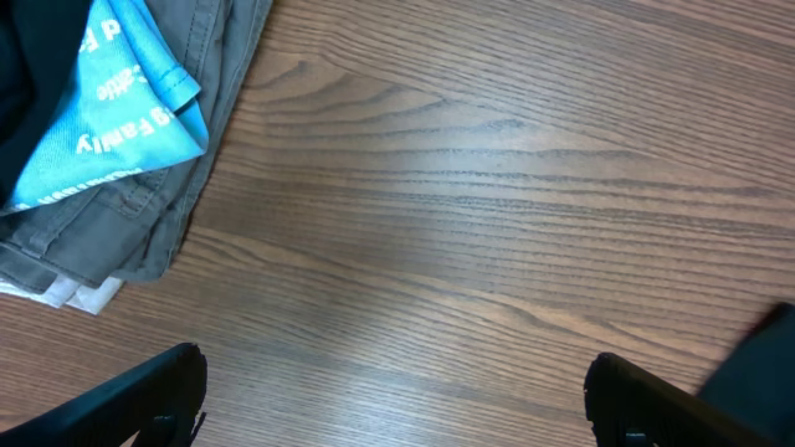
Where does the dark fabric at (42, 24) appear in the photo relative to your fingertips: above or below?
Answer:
above
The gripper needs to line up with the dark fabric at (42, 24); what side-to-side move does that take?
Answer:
147 mm left
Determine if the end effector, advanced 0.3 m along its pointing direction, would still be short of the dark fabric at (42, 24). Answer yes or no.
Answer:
no
